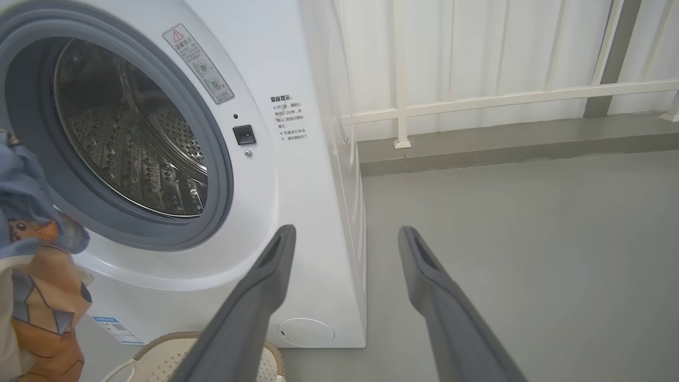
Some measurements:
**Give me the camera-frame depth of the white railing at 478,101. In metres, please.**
0.925 m

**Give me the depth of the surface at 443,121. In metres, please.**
1.078 m

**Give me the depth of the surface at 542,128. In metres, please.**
0.999 m

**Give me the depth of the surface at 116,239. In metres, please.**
0.389 m

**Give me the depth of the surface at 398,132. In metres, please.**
1.008 m

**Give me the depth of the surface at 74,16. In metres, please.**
0.227 m

